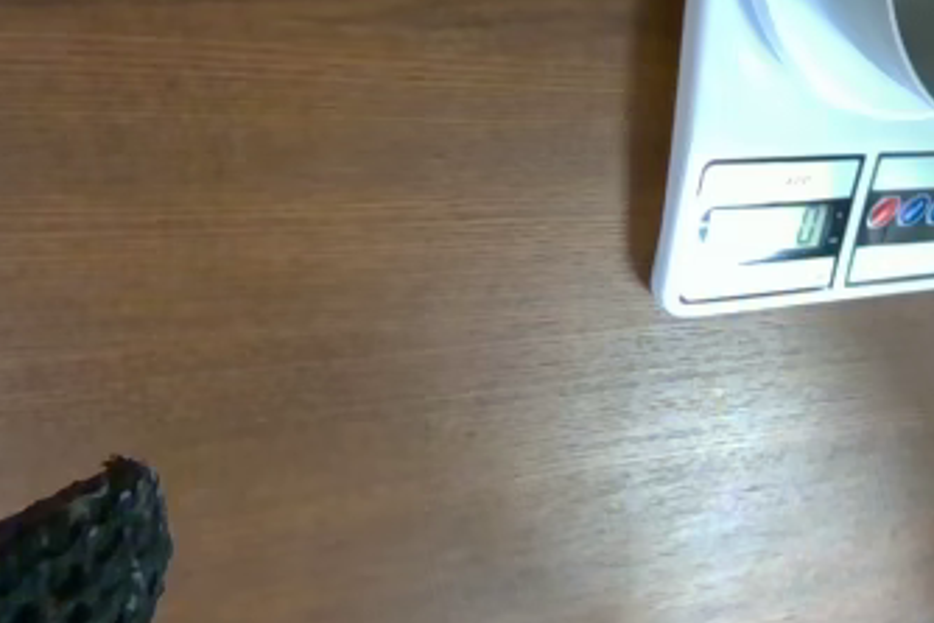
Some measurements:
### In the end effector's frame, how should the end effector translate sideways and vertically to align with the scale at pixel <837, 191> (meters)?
0.085 m right, 0.067 m down.

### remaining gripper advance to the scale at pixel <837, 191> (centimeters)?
Around 23.0 cm.

